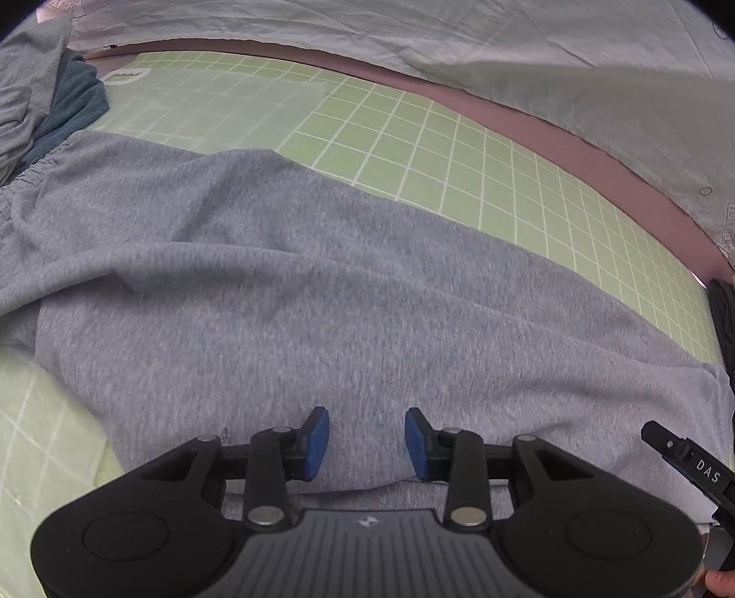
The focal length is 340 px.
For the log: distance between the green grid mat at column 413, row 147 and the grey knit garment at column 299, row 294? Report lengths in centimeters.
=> approx 23.2 cm
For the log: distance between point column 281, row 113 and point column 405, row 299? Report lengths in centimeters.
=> approx 25.8 cm
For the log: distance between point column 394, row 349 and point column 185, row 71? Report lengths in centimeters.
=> approx 46.3 cm
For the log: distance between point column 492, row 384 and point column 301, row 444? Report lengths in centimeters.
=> approx 11.6 cm
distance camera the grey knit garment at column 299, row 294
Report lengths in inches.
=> Somewhere near 6.7 in.
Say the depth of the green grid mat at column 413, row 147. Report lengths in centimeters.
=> Around 30.8 cm.
